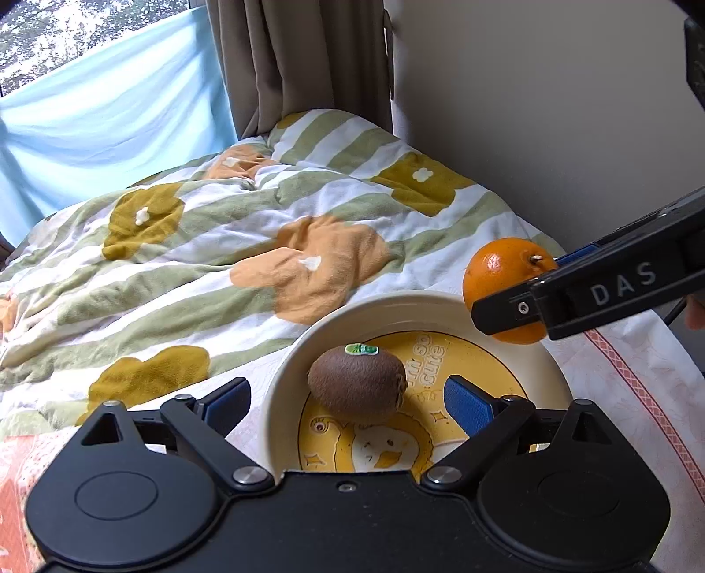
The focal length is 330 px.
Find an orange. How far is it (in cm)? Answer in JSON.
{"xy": [498, 269], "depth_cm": 14.9}
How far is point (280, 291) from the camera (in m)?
0.518
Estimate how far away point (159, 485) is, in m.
0.051
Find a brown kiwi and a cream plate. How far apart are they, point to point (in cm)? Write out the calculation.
Brown kiwi: pixel (357, 385), depth ≈ 18.0 cm
Cream plate: pixel (397, 302), depth ≈ 23.5 cm
Difference across the image ≈ 5.6 cm
Depth difference = 23.5 − 18.0 = 5.5 cm
Total distance = √(difference across the image² + depth difference²) = √(5.6² + 5.5²) = 7.8 cm
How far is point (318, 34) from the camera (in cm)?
78.5
